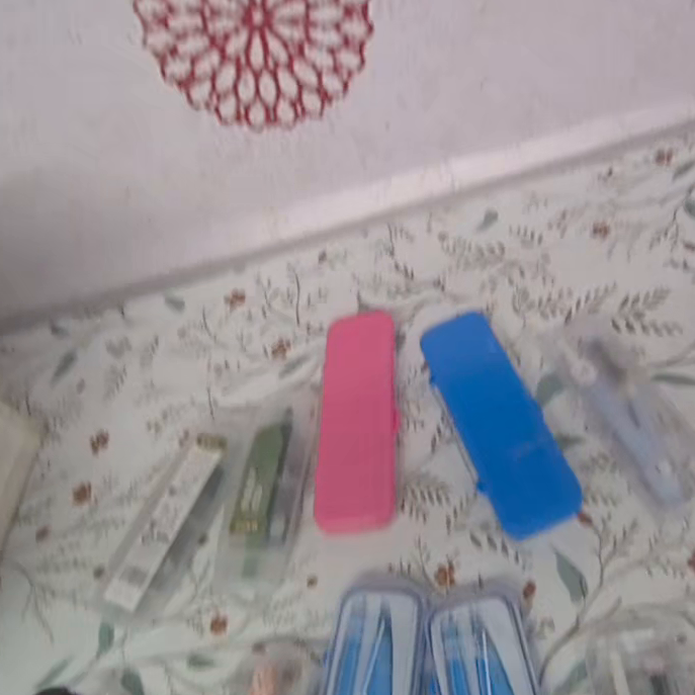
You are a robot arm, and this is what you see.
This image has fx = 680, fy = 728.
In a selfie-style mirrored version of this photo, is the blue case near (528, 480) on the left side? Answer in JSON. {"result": "yes"}
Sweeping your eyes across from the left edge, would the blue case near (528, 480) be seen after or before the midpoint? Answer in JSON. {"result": "after"}
